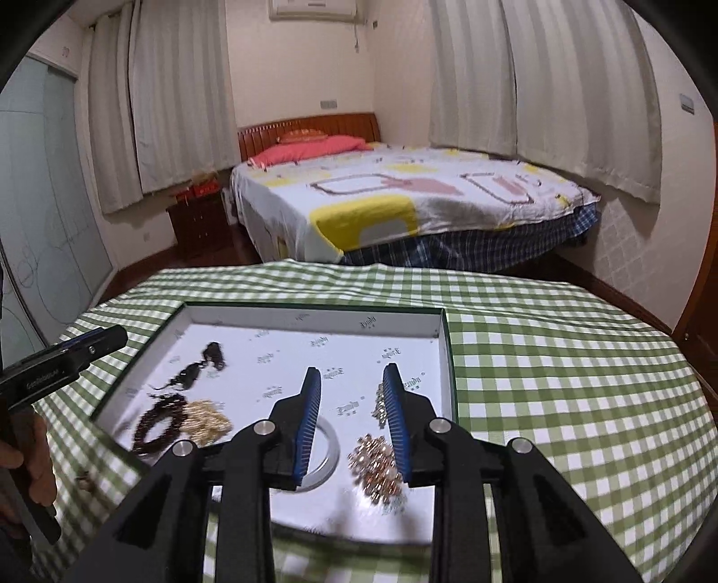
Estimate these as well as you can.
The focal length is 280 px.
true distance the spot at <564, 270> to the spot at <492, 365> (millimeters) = 1499
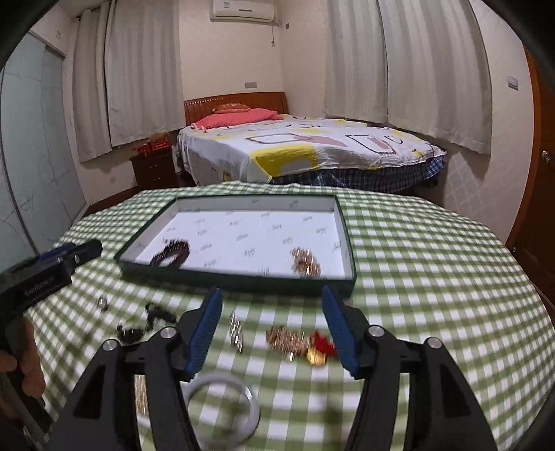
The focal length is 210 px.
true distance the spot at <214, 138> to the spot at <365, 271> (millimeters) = 1011
